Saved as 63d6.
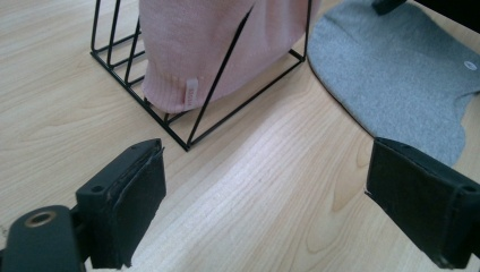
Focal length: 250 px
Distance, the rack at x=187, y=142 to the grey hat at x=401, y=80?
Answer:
around 28.2 centimeters
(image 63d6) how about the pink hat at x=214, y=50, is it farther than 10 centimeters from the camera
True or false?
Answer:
true
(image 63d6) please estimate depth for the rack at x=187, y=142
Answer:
around 21.9 centimeters
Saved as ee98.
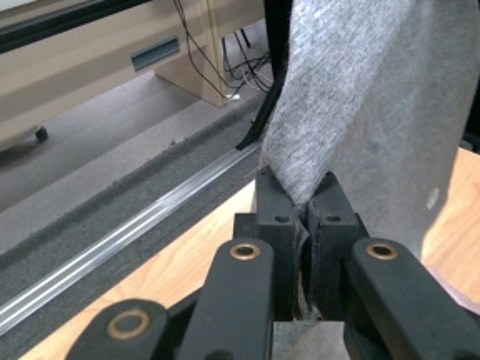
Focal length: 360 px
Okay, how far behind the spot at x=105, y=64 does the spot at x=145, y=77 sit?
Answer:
around 72.7 centimeters
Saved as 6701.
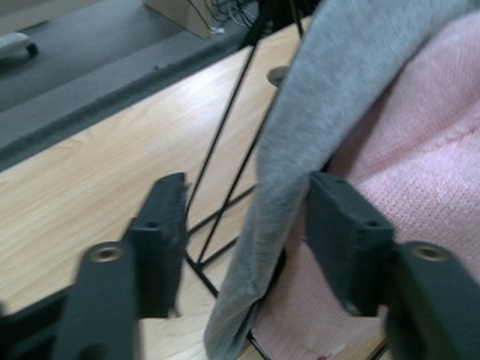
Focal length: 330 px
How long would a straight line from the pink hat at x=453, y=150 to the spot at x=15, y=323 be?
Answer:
around 12.7 centimeters
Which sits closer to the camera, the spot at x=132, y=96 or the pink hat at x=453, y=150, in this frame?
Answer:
the pink hat at x=453, y=150
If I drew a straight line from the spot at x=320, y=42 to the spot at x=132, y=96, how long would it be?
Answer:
around 131.2 centimeters
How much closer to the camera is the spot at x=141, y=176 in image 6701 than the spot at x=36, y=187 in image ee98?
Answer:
113.5 centimeters
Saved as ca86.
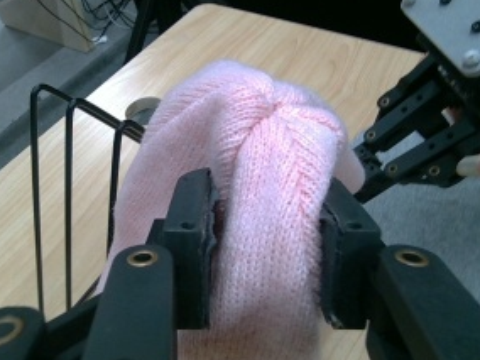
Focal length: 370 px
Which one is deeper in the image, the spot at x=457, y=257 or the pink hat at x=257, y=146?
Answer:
the spot at x=457, y=257
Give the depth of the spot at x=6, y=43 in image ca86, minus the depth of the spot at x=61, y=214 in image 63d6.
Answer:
152.6 centimeters
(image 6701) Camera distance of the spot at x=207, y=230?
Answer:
around 27.8 centimeters
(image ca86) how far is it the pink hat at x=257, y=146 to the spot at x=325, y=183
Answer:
around 1.9 centimeters
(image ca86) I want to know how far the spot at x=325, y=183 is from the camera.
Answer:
around 9.2 centimeters
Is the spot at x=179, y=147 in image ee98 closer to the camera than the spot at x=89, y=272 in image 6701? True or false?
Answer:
false
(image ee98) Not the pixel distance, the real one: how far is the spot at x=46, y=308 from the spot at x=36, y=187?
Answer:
around 55.5 centimeters
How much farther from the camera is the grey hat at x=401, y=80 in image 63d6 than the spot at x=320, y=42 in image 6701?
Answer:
20.2 centimeters
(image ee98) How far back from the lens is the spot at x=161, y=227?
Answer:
around 125.8 centimeters
